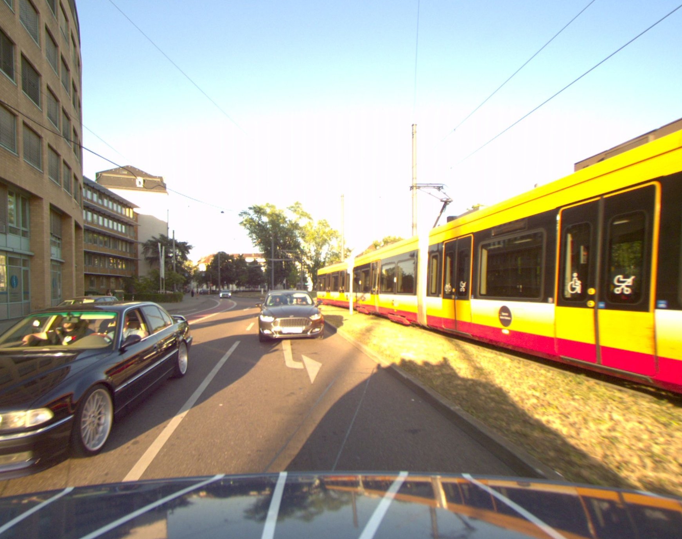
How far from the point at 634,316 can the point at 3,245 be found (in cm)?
2288

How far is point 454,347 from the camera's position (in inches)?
399

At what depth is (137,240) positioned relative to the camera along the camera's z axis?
57233 millimetres

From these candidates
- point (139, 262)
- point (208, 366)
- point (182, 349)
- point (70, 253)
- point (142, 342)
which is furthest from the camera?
point (139, 262)

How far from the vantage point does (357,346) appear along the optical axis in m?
8.94

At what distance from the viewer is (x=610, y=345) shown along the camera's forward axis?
535 cm

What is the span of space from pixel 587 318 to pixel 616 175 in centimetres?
195

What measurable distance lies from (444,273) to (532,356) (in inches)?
146

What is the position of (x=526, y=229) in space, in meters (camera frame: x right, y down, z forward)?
(3.30, -0.70, 7.30)

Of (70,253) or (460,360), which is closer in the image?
(460,360)

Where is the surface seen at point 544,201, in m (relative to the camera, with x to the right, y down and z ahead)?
(3.33, -1.11, 6.79)

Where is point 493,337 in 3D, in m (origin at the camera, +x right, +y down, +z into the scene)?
(3.06, 1.44, 7.94)

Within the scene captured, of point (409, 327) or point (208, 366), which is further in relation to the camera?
point (409, 327)

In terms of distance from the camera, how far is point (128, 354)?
3757mm

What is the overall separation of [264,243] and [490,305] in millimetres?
69783

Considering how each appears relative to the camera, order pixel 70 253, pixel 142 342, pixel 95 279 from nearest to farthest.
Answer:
pixel 142 342 < pixel 70 253 < pixel 95 279

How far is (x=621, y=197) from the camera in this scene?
212 inches

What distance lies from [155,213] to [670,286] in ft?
237

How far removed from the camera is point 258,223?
7317 centimetres

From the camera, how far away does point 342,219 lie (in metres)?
37.5

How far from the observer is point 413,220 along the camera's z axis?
22614mm

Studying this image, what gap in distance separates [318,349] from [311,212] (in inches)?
2786
